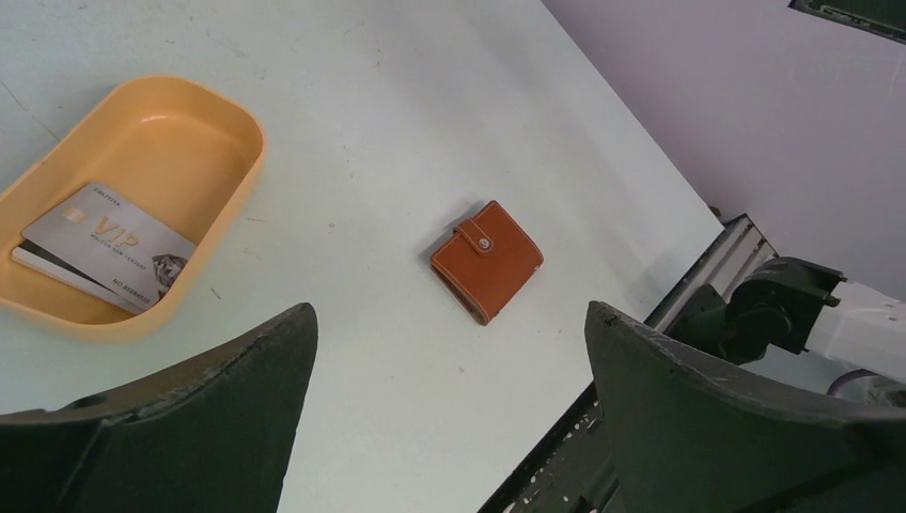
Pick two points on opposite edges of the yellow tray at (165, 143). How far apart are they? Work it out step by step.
True size ≈ 19.2 cm
Edge pixels: (42, 325), (196, 84)
Size in the image = sqrt((196 - 42)^2 + (325 - 84)^2) = 286 px
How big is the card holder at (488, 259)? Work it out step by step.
True size ≈ 8.2 cm
Edge pixels: (456, 227), (515, 293)
Size in the image = sqrt((515 - 456)^2 + (293 - 227)^2) = 89 px
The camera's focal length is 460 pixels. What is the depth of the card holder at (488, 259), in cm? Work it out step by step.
Distance from the camera = focal length * true size / size in the image = 460 * 8.2 / 89 = 42.4 cm
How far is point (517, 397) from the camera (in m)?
0.395
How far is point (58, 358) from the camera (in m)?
0.266
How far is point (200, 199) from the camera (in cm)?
34.2
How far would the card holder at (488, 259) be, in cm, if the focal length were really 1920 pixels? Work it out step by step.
Distance from the camera = focal length * true size / size in the image = 1920 * 8.2 / 89 = 176.9 cm
